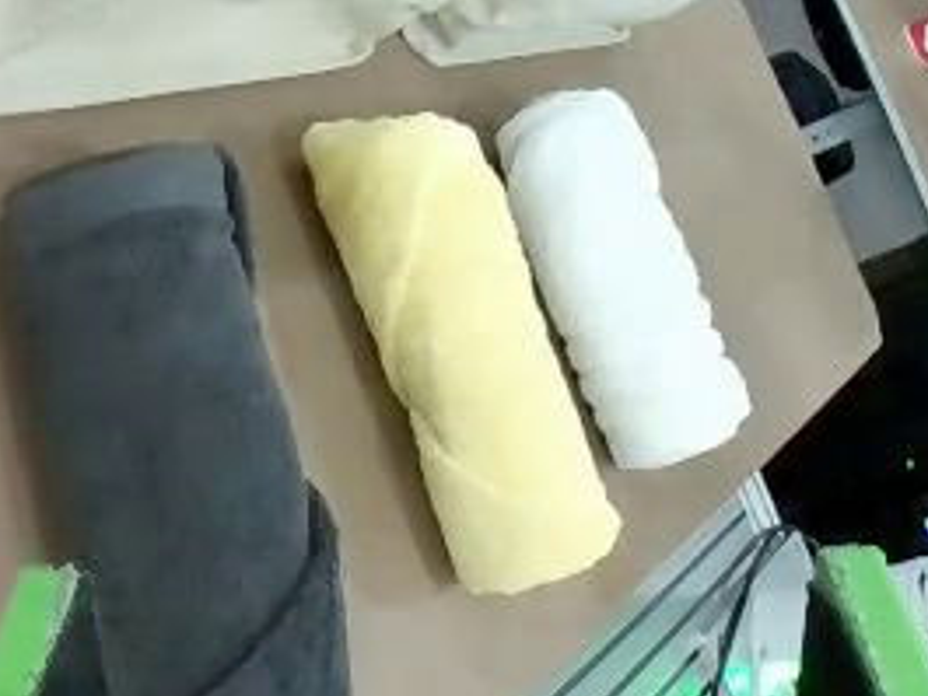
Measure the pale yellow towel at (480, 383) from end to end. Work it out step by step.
True size: about 21.2 cm
Edges: (382, 119), (553, 578)
Size in pixels = sqrt((553 - 382)^2 + (578 - 119)^2) = 490 px
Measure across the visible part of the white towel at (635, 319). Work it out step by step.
True size: about 20.6 cm
Edges: (547, 100), (690, 457)
Size in pixels = sqrt((690 - 547)^2 + (457 - 100)^2) = 385 px
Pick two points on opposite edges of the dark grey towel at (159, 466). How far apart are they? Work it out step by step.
True size: about 8.3 cm
Edges: (48, 497), (288, 432)
Size in pixels = sqrt((288 - 48)^2 + (497 - 432)^2) = 249 px
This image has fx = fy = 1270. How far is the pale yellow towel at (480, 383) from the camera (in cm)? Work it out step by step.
Depth = focal length * true size / size in pixels = 1270 * 21.2 / 490 = 54.9 cm
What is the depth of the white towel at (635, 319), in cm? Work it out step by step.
Depth = focal length * true size / size in pixels = 1270 * 20.6 / 385 = 68.0 cm
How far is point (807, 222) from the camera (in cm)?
108.2
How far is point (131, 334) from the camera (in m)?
0.394
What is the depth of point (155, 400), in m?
0.391
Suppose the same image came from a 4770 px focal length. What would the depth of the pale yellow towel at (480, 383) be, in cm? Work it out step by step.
Depth = focal length * true size / size in pixels = 4770 * 21.2 / 490 = 206.4 cm
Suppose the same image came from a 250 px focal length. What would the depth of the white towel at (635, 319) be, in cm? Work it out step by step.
Depth = focal length * true size / size in pixels = 250 * 20.6 / 385 = 13.4 cm
